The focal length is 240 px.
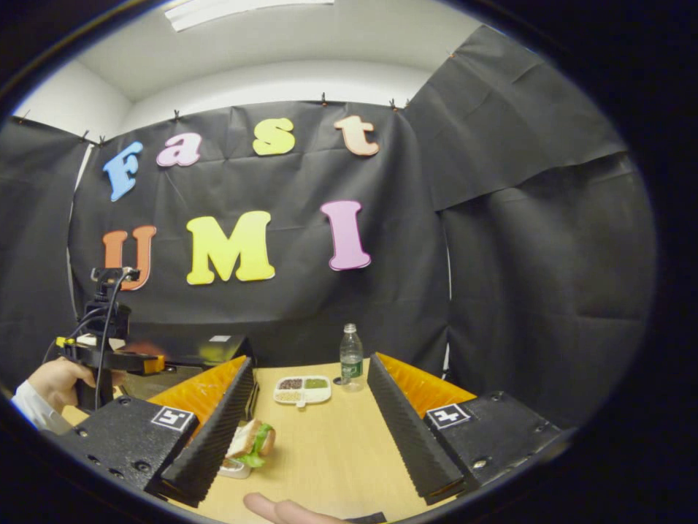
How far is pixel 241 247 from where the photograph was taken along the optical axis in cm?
82.2

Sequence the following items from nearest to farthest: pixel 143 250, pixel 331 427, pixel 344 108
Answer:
1. pixel 331 427
2. pixel 143 250
3. pixel 344 108

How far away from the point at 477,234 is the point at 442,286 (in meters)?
0.30

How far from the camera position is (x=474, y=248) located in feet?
2.56

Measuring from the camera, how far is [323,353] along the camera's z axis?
2.781 ft

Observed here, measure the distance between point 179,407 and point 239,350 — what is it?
486mm

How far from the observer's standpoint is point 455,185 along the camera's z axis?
81.6 cm

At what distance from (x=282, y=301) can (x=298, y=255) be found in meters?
0.20

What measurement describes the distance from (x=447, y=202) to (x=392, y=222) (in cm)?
25.4

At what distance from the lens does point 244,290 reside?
2.656 ft

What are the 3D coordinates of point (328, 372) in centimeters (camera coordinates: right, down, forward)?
(-5.6, 42.3, 71.7)

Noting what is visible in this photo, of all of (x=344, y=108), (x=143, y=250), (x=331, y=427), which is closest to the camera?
(x=331, y=427)

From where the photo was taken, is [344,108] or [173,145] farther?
[344,108]

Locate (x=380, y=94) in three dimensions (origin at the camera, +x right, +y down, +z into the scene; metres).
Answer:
(0.271, -1.201, 1.127)

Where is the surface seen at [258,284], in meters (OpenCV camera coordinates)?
(-0.334, 0.096, 0.822)

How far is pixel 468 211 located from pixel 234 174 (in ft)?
3.10

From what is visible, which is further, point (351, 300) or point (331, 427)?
point (351, 300)

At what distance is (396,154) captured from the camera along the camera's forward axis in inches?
38.32

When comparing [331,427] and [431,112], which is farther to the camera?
[431,112]

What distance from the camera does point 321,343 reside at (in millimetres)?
850

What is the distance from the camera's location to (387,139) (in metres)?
0.97

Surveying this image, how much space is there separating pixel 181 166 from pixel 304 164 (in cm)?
56.8

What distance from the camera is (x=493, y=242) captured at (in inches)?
27.11
